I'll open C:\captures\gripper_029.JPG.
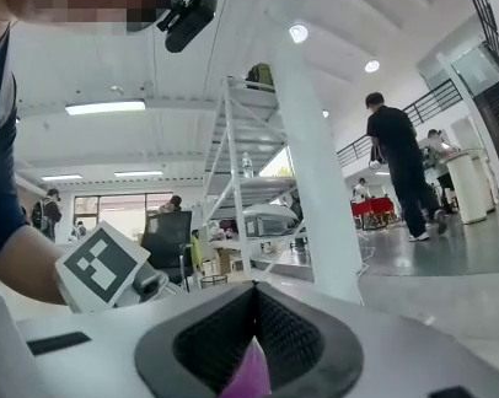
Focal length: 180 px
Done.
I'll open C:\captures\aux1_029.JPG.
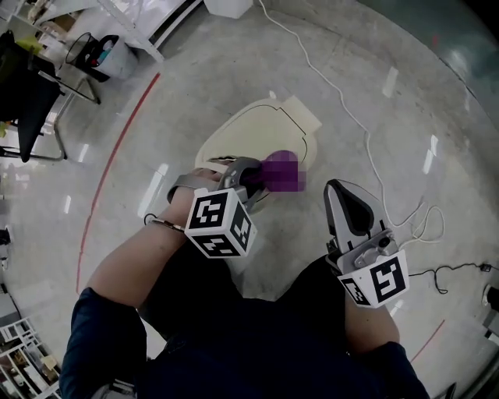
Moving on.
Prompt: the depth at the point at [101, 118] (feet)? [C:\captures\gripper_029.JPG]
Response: about 8.8ft

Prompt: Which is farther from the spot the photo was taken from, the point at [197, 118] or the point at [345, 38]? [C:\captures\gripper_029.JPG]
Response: the point at [345, 38]

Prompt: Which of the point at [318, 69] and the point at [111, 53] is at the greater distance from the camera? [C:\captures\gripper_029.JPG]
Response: the point at [318, 69]

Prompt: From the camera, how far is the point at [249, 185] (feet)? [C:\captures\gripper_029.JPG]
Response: about 4.5ft

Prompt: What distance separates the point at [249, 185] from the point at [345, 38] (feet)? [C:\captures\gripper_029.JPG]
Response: about 20.0ft

